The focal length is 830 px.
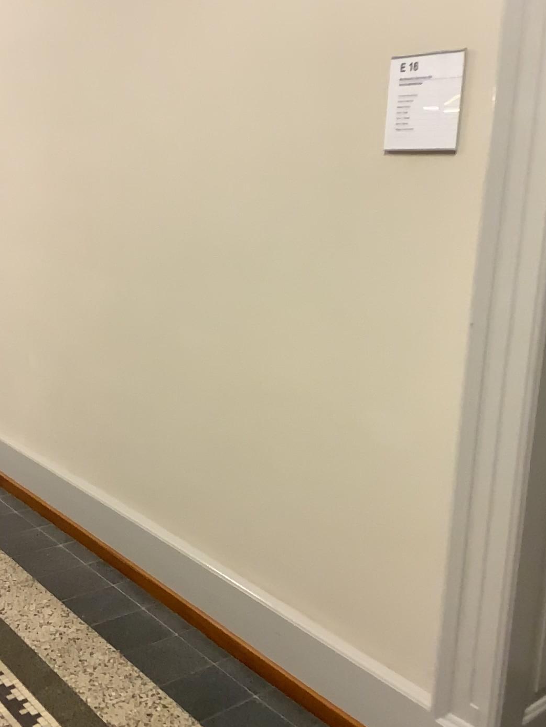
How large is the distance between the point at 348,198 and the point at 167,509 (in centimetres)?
136

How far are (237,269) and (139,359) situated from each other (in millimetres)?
653

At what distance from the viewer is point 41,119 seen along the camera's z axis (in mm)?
3317

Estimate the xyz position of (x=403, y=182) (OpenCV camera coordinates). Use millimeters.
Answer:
(307, -427, 1960)

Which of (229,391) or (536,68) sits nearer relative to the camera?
(536,68)

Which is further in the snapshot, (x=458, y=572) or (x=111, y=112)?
(x=111, y=112)

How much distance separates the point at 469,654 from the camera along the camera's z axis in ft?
6.25

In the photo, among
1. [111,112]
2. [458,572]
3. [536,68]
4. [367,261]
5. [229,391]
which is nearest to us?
[536,68]

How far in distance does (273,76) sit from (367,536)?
4.12ft

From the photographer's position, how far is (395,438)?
2.05m

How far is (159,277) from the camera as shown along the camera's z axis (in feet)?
9.14

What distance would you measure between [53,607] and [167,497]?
51 centimetres

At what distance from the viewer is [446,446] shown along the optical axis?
6.40ft

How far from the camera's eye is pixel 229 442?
2.59 metres

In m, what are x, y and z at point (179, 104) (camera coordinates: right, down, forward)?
(-0.29, -0.81, 2.60)

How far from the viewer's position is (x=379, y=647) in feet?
7.11

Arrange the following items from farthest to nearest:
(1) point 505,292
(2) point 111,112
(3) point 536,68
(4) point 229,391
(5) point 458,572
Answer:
(2) point 111,112 > (4) point 229,391 > (5) point 458,572 > (1) point 505,292 > (3) point 536,68

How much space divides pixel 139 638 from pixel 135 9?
2022mm

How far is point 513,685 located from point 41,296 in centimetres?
239

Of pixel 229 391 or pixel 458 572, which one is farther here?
pixel 229 391

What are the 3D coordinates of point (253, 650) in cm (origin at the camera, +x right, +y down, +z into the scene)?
(-6, 86, 251)

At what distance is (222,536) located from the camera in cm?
269

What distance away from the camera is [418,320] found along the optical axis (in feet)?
6.45
